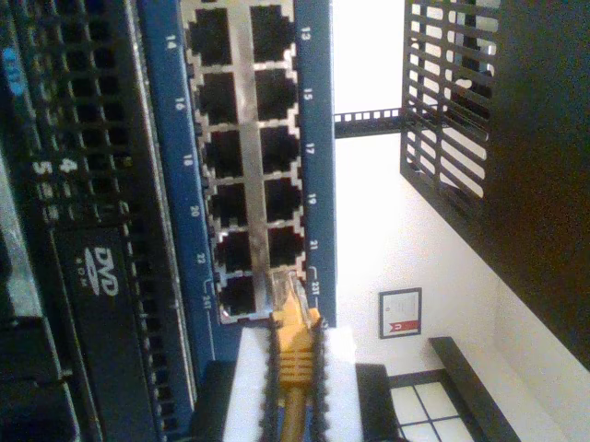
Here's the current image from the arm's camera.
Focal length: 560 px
**Question:** Can you tell me whether the spot at (560, 401) or the spot at (509, 335) is closer to the camera?
**Answer:** spot at (560, 401)

**Question:** Is the spot at (382, 75) out past 4 feet from the camera?
**Answer:** yes

**Question:** Estimate the real-world distance between the spot at (509, 335) and the spot at (48, 189). Answer in feet.
**Answer:** 16.5

**Question:** depth of the spot at (48, 189)
Answer in feet.
**Answer:** 0.4

**Question:** What's the camera's distance to the spot at (373, 238) in feet?
**Answer:** 14.6

**Question:** Where along the depth axis is the spot at (426, 243), counting from the camera in feet?
**Answer:** 15.1

**Question:** If I'm looking through this camera, how far away is the spot at (541, 371) in feet?
**Answer:** 14.0

**Question:** What's the length of the vector from the spot at (560, 401) to the spot at (382, 75) in feet?
**Answer:** 9.0

